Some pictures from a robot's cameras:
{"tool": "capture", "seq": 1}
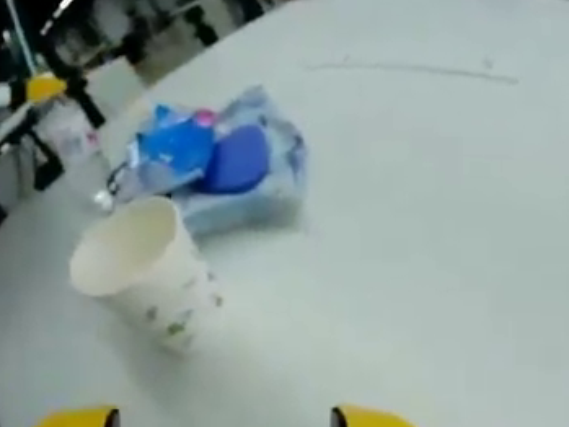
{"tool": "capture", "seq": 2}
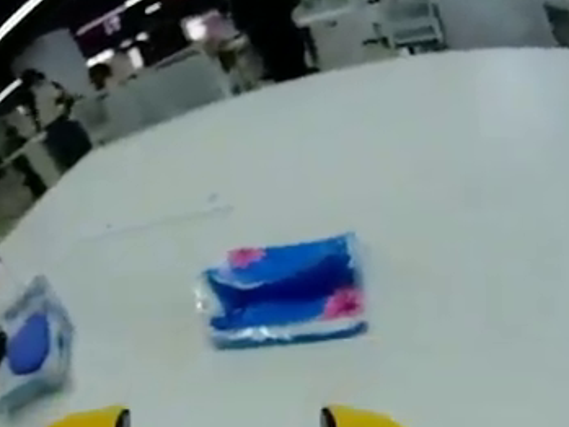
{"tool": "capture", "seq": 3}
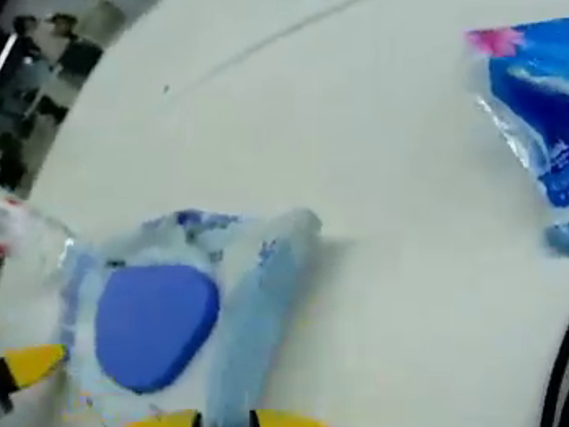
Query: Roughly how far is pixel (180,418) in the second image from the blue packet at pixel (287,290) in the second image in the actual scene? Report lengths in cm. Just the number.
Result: 13.3
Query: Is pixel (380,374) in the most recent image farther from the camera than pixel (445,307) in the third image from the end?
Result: Nope.
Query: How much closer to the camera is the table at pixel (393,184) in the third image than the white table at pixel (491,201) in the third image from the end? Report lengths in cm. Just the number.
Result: 6.3
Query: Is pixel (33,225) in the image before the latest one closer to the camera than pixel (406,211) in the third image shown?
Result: Nope.
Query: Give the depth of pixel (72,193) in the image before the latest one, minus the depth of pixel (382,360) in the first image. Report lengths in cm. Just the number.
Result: 61.8
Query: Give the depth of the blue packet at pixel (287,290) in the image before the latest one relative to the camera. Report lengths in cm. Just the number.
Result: 27.7
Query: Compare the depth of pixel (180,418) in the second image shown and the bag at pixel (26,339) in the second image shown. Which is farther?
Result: bag at pixel (26,339) in the second image shown
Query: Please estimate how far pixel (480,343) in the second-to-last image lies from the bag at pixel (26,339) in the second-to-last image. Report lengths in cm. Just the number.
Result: 47.6
